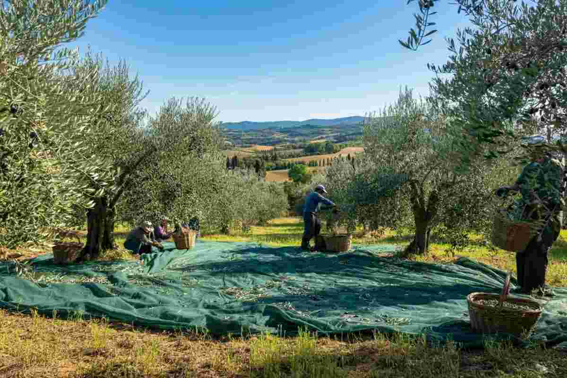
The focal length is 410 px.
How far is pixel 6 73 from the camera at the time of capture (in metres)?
3.91

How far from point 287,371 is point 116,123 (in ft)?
28.4

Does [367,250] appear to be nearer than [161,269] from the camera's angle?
No

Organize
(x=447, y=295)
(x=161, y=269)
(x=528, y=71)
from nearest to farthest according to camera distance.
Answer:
1. (x=528, y=71)
2. (x=447, y=295)
3. (x=161, y=269)

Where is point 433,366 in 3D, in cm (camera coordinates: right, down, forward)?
(176, 209, 479)

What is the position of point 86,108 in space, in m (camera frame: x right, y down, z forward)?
(-2.75, -1.13, 5.68)

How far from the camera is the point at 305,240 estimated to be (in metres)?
14.0

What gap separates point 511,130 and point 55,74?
267 inches

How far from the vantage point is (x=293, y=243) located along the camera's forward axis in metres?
18.3

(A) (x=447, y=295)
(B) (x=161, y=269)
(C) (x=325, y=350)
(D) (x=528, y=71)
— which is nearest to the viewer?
(D) (x=528, y=71)

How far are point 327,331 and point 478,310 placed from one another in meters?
2.18

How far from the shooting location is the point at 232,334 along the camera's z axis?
20.4ft

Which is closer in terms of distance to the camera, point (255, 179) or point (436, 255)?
point (436, 255)

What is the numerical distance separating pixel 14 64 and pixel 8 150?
3.55 feet

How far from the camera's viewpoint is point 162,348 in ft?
18.9

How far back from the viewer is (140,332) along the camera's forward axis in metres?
6.50

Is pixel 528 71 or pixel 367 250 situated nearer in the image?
pixel 528 71

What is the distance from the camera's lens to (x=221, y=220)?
23344 millimetres

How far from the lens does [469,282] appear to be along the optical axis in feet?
30.5

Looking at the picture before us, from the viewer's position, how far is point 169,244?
15648mm

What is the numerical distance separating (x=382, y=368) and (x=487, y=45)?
4.04m

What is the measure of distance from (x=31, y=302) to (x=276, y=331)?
4.92 metres

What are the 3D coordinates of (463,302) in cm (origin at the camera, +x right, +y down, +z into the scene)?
(344, 218, 778)
